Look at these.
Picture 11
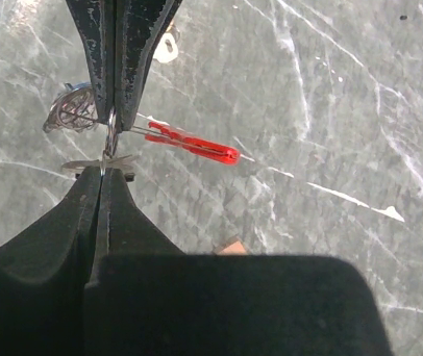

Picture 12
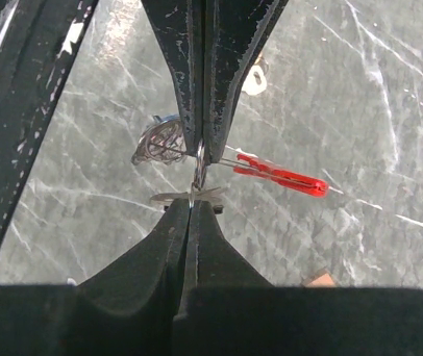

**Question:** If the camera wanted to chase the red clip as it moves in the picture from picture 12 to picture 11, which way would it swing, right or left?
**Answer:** Left

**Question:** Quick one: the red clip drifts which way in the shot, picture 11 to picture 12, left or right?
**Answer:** Right

